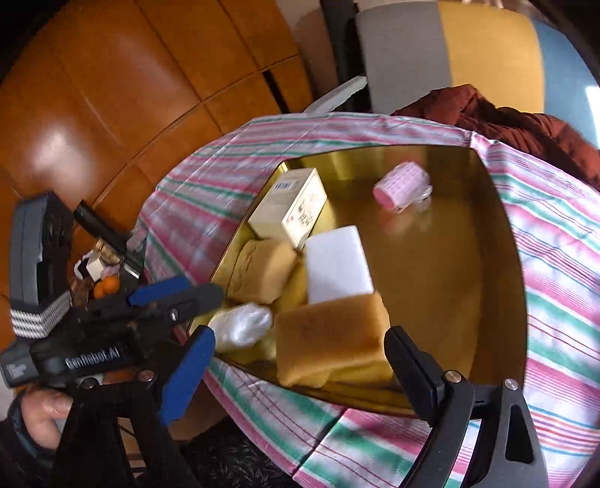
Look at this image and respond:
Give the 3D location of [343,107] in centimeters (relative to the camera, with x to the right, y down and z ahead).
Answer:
(21.9, -76.6, 93.4)

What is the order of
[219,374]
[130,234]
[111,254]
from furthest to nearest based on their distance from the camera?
[130,234] → [111,254] → [219,374]

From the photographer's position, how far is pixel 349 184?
310mm

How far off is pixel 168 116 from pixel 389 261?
948mm

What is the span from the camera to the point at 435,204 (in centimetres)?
23.5

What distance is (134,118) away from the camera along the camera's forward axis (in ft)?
1.855

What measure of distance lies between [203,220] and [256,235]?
19.9cm

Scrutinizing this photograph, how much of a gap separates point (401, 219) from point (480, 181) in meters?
0.112

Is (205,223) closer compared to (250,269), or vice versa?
(250,269)

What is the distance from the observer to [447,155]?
0.217 m

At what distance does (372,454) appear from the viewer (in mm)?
126

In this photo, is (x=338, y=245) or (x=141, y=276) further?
(x=141, y=276)

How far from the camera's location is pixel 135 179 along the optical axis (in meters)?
0.671

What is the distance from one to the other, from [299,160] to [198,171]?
45.4 centimetres

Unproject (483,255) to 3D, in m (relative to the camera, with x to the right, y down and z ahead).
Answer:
(0.186, -0.007, 0.178)

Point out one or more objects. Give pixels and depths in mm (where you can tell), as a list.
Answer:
- cream box (288,210): 240 mm
- clear plastic wad (242,324)
- gold tray (498,262)
- striped cloth (563,300)
- white block (335,262): 216 mm
- pink roller (401,185): 230 mm

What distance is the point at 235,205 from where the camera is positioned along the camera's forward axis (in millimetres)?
401

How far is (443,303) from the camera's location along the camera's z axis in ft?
0.579
